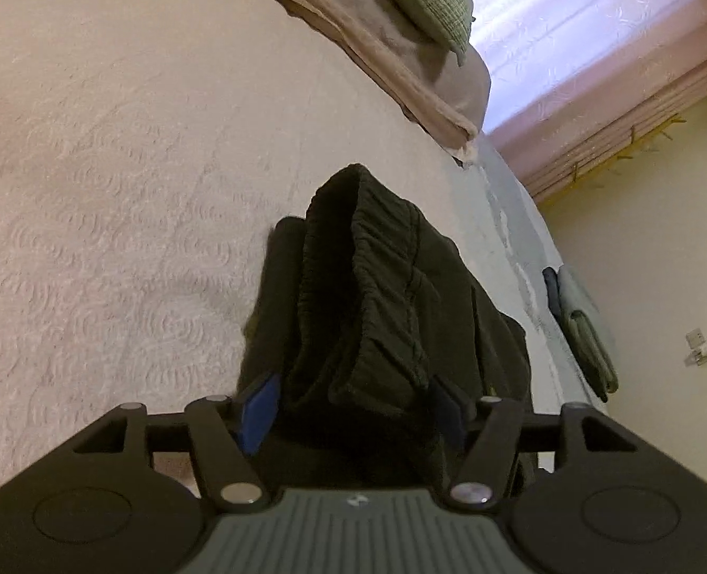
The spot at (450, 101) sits 0.717 m from the camera.
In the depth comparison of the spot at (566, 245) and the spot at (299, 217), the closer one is the spot at (299, 217).
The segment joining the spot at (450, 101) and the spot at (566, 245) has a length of 1.788 m.
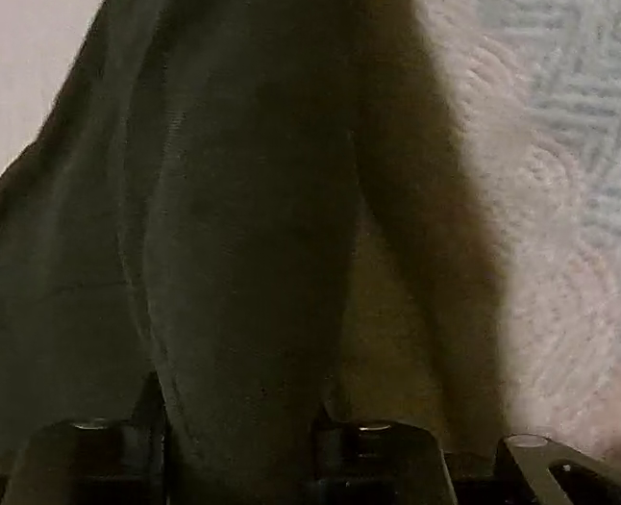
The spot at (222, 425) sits 0.099 m from the camera.
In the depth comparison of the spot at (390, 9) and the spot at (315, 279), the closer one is the spot at (315, 279).
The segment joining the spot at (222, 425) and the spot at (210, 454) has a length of 0.005 m.
